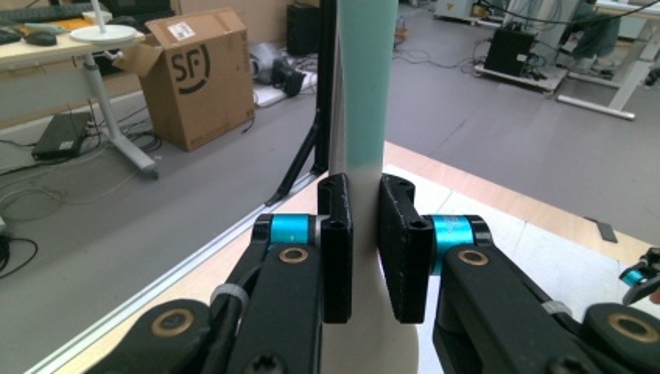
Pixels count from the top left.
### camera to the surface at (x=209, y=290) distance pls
Around 42 cm.

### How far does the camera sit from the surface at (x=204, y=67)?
165 cm or so.

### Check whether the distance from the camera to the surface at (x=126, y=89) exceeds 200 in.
Nope

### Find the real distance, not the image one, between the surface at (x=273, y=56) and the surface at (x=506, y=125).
Around 169 cm, point to point.

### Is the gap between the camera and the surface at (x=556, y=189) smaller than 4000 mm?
Yep

